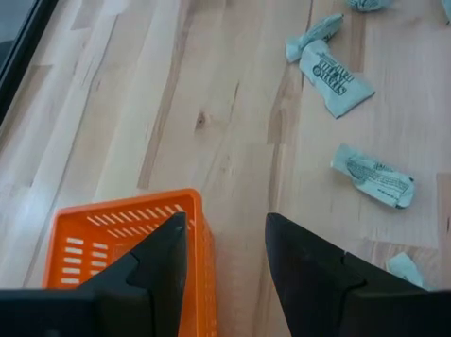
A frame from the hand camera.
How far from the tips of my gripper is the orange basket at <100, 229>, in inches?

Something like 6.0 inches.

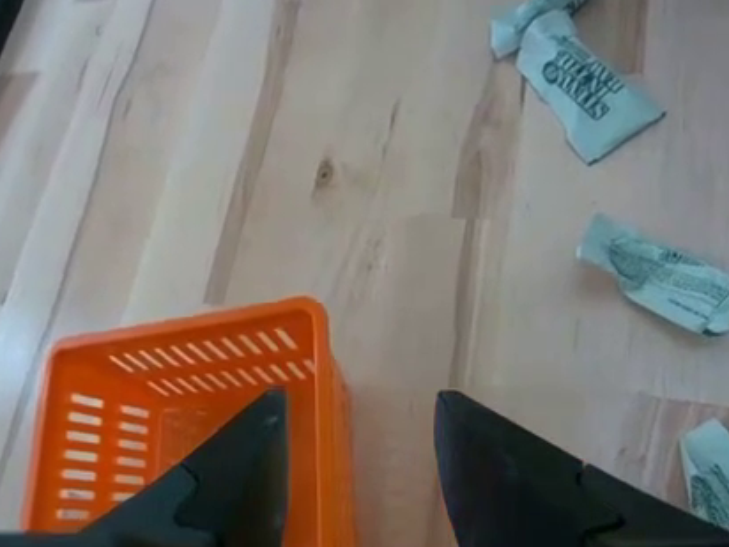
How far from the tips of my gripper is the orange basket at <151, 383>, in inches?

Something like 5.7 inches.

